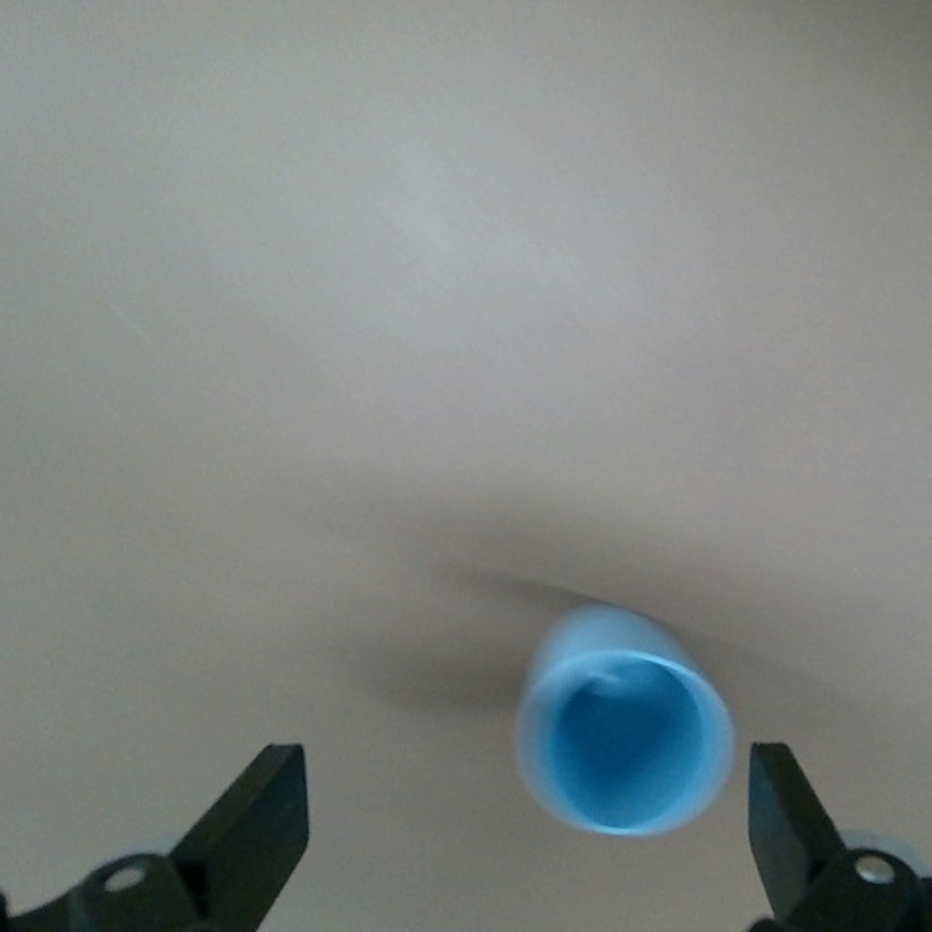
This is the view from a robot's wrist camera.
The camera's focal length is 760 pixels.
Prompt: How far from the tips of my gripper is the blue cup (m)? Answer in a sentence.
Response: I estimate 0.243 m.

